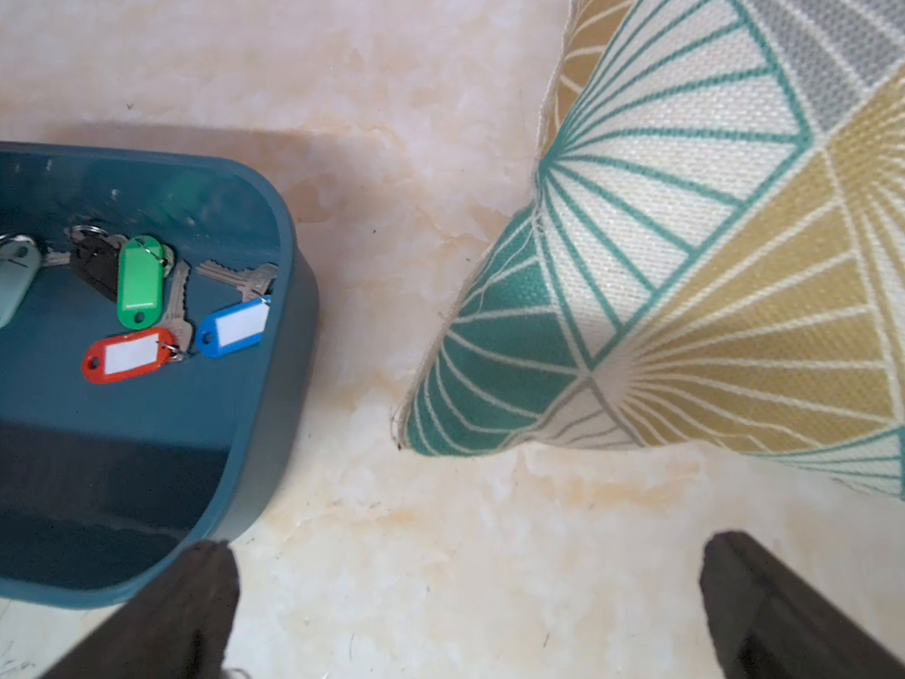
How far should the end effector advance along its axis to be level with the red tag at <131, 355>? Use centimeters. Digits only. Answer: 15.4
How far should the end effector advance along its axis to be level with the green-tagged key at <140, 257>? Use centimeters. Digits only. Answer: 18.7
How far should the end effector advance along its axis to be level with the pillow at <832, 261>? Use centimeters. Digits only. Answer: 4.8
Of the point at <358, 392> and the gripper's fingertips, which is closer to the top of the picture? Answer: the point at <358, 392>
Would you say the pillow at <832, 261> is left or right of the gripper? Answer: right
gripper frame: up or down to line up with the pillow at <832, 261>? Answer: up
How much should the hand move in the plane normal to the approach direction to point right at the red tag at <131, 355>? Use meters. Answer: left: 0.173 / down: 0.056
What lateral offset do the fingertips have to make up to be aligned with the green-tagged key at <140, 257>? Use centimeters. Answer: left: 17.6
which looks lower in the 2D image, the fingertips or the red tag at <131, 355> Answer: the fingertips
